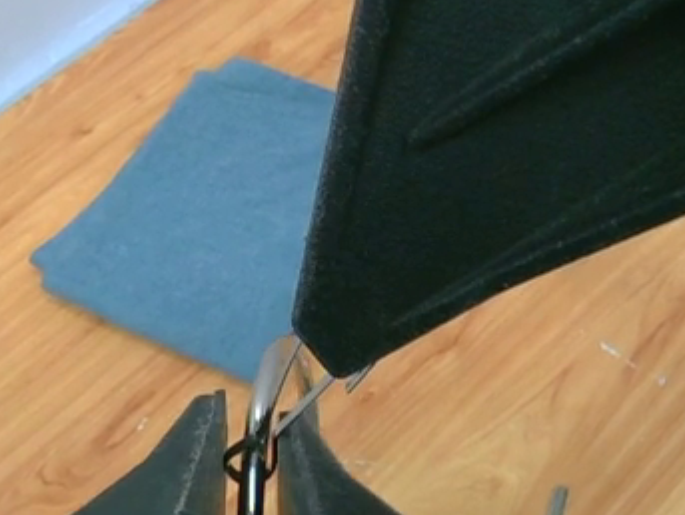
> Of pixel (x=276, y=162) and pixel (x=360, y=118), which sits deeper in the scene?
pixel (x=276, y=162)
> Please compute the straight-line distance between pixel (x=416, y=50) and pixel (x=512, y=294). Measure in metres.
0.425
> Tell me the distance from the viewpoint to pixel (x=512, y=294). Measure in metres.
0.506
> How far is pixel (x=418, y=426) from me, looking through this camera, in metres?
0.459
